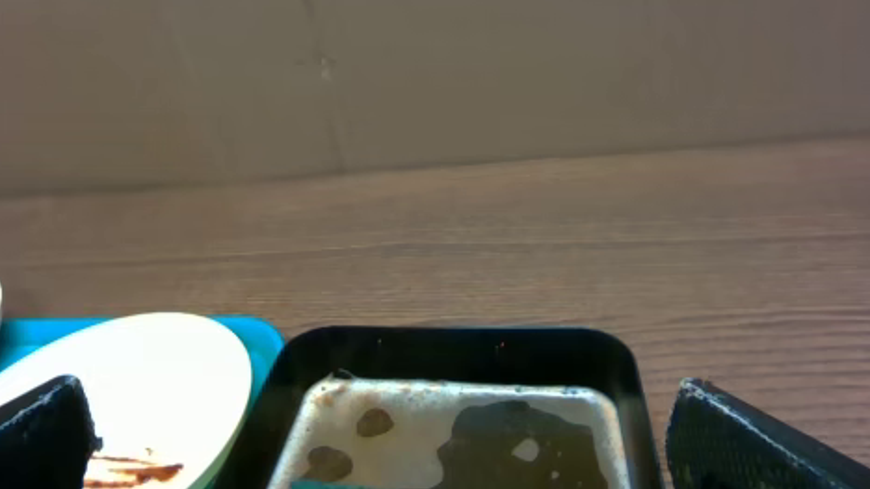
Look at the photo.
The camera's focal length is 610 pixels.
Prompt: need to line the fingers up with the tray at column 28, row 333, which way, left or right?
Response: Left.

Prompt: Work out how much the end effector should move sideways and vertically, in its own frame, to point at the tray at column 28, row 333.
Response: 26.2 cm left, then 21.3 cm down.

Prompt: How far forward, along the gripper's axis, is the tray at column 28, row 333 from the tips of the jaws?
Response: 28.9 cm.

